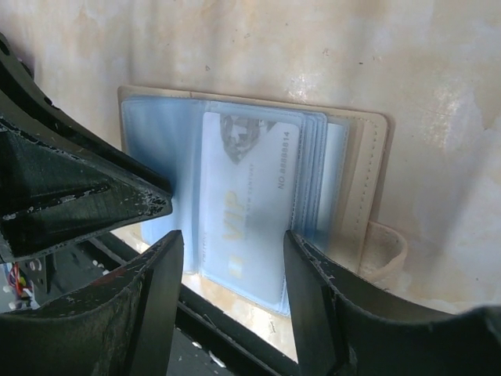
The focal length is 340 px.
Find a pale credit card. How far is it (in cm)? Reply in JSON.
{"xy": [250, 145], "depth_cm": 15.8}
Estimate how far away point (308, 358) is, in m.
0.098
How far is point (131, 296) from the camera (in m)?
0.078
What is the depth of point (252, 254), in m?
0.168
